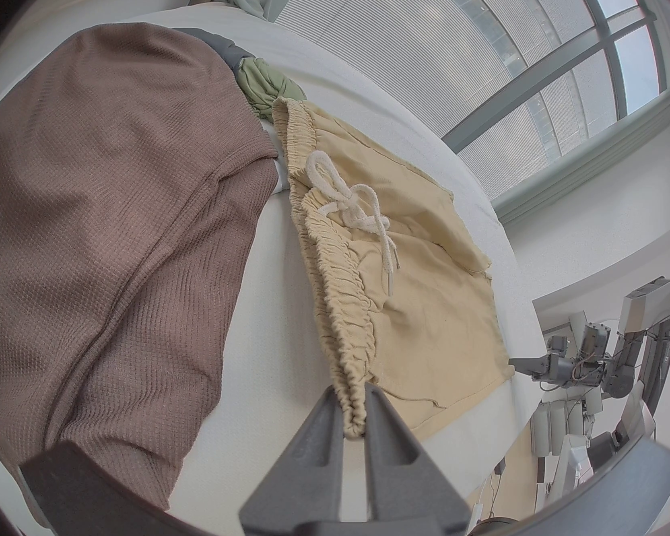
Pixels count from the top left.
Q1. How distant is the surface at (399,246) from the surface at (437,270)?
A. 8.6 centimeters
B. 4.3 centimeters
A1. A

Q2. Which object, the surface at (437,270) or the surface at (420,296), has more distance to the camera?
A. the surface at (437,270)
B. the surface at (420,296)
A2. A

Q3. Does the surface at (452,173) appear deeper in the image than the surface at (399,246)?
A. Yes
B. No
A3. A

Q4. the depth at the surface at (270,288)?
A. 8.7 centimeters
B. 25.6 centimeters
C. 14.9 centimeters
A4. C

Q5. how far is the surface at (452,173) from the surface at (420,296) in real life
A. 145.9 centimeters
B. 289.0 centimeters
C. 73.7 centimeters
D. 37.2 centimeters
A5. C

